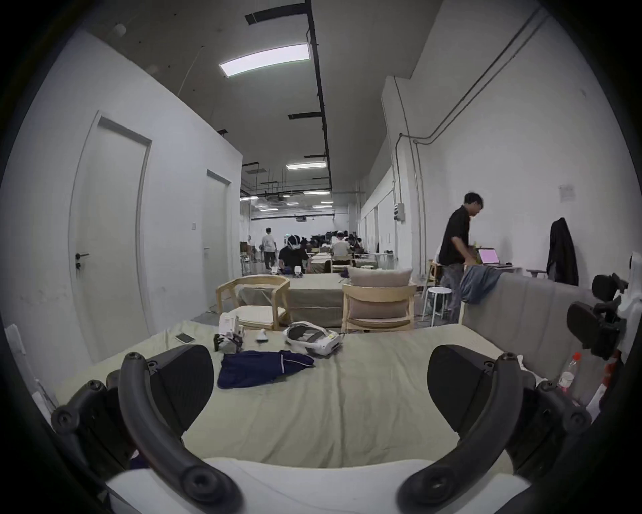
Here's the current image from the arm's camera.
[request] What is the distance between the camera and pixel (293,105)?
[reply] 4447 mm
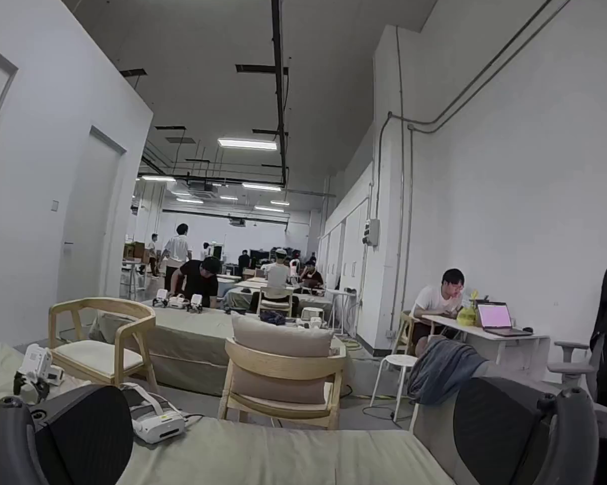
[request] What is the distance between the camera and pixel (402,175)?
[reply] 3727 mm
